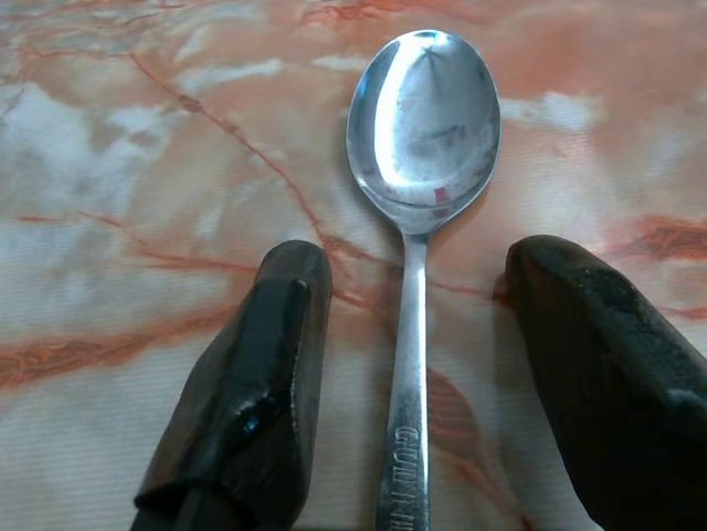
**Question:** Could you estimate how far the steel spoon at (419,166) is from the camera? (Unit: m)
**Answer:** 0.119 m

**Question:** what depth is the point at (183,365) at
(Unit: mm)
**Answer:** 101 mm

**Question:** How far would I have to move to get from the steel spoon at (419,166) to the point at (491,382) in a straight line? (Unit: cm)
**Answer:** 5.8 cm

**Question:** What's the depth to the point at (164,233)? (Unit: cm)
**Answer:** 12.3 cm

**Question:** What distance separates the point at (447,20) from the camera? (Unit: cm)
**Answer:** 16.3 cm

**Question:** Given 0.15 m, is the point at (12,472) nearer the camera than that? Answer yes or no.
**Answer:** yes

